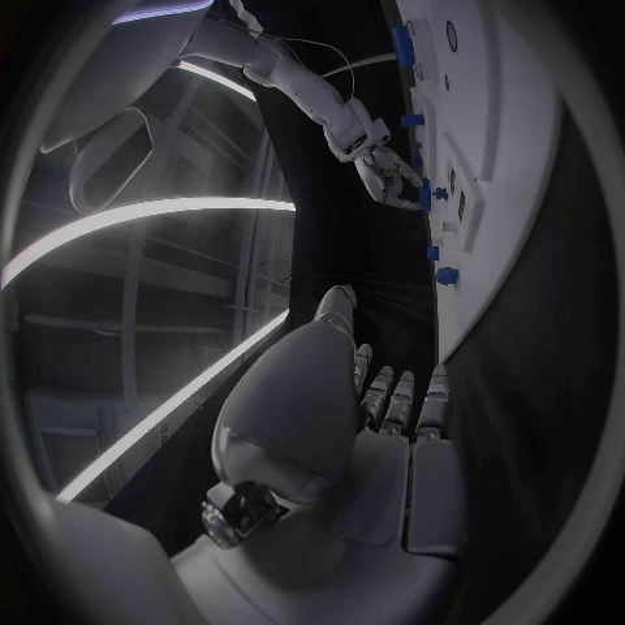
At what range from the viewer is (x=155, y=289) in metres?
1.466

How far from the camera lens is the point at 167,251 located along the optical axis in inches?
63.08

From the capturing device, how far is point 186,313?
5.974 ft

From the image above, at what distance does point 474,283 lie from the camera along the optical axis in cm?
9.9

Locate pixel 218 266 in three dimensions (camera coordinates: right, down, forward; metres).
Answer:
(-1.354, -0.526, 2.233)

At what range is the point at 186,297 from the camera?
1.808 meters

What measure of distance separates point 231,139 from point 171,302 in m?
2.390

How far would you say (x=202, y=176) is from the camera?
2.017 m

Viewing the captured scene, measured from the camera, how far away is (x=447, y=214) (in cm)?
15.8

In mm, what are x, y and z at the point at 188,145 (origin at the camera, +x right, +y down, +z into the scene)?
(-1813, -1917, 1707)

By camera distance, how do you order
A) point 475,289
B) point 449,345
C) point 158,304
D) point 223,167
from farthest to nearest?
point 223,167
point 158,304
point 449,345
point 475,289

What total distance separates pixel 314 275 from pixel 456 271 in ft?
4.351

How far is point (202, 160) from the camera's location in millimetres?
1960

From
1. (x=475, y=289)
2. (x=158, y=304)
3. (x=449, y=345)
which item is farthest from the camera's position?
(x=158, y=304)

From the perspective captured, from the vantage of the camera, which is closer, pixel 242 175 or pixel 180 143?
pixel 180 143

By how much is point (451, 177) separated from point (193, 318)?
7.926 feet

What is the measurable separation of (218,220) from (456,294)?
2.734 m

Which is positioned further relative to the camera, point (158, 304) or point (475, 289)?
point (158, 304)

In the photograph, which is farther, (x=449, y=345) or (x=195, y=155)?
(x=195, y=155)

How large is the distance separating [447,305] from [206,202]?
1.897m

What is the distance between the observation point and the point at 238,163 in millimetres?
2553

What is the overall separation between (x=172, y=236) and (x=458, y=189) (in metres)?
2.458

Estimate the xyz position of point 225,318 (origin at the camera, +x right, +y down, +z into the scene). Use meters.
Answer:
(-1.261, 0.052, 2.326)
